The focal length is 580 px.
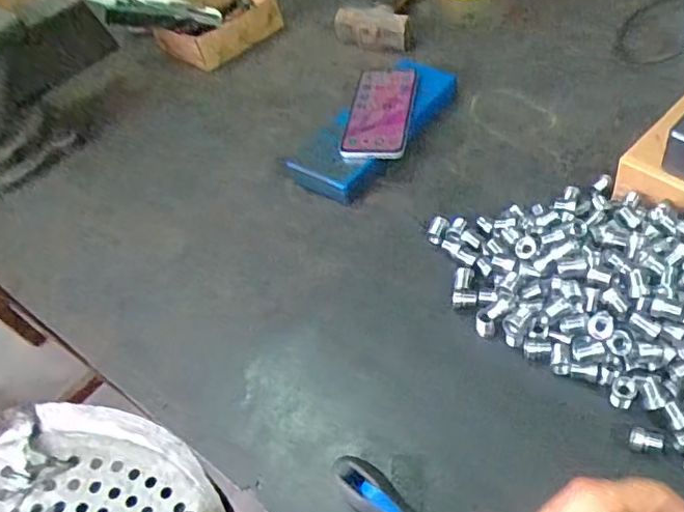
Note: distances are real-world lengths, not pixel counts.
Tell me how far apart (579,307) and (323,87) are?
499 mm

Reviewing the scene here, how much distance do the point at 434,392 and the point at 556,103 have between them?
0.457 meters

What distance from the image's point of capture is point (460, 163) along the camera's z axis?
698mm

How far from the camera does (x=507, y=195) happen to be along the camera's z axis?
2.175 ft

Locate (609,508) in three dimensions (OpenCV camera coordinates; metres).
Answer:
(0.124, 0.118, 0.246)

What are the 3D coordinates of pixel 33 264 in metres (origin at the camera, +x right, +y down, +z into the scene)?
(-0.334, 0.013, 0.745)

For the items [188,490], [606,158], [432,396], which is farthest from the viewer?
[606,158]

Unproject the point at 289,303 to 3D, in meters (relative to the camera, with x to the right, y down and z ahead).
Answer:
(-0.048, 0.049, 0.610)

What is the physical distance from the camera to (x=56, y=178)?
2.592ft

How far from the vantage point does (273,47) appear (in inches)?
38.32

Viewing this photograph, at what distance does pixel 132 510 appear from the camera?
554 mm

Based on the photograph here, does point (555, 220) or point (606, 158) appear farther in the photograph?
point (606, 158)

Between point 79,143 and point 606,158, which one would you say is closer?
point 606,158

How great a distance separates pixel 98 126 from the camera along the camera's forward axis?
0.870m

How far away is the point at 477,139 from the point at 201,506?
19.78 inches

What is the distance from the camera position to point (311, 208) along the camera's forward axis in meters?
0.693

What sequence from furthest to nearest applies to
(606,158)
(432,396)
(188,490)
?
(606,158), (188,490), (432,396)

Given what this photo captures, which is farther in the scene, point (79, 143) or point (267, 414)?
point (79, 143)

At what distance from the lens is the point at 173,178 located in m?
0.774

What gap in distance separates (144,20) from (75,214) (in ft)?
1.175

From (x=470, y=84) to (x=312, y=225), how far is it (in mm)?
314

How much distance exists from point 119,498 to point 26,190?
0.389 m

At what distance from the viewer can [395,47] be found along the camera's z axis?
34.49 inches
